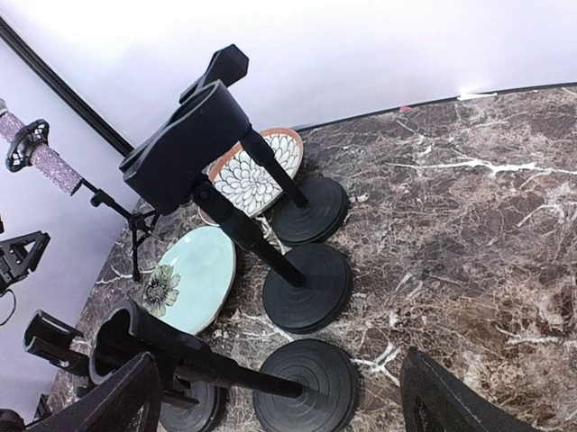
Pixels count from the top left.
What's the straight-line gap from fingertip to the flower-patterned plate near (x=187, y=290), in centimetres? Roughly is fine. Answer in a sentence. The separation between the fingertips and the flower-patterned plate near (x=187, y=290) measures 39 cm.
